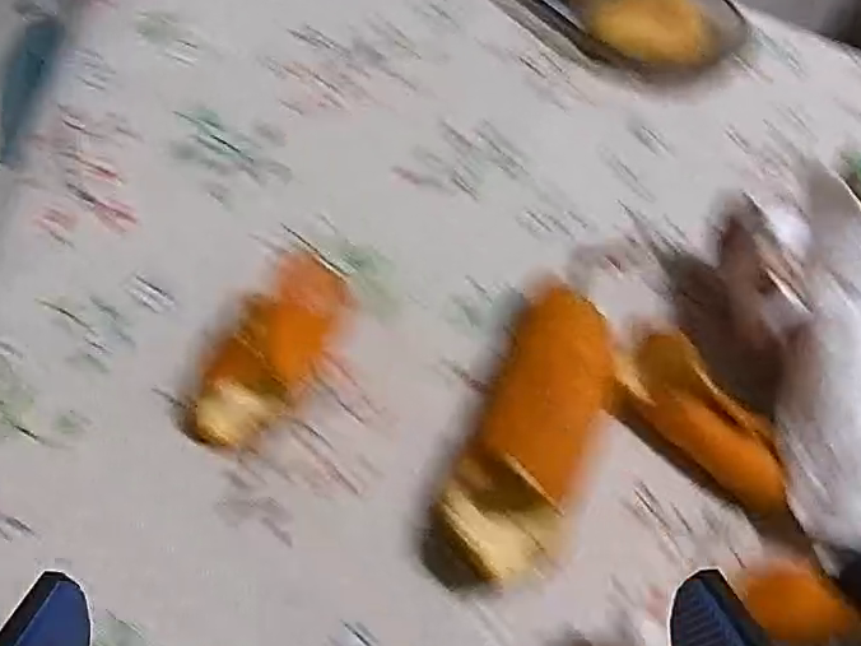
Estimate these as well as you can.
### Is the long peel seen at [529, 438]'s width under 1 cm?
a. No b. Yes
a. No

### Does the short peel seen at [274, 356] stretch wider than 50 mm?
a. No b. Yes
a. No

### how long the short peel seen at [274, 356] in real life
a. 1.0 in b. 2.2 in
b. 2.2 in

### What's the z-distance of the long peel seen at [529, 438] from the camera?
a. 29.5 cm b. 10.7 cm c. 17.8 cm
c. 17.8 cm

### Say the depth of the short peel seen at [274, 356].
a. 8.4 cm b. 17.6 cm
b. 17.6 cm

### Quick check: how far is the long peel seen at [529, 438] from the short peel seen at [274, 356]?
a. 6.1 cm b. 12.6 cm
a. 6.1 cm

